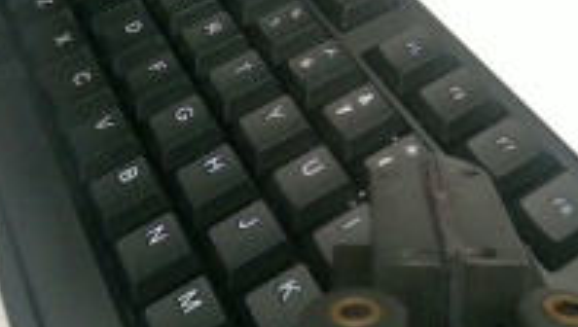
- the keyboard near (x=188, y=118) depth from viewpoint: 16.3cm
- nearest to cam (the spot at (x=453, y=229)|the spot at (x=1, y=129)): the spot at (x=453, y=229)
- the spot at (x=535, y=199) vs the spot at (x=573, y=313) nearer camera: the spot at (x=573, y=313)
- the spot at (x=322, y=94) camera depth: 16.0cm
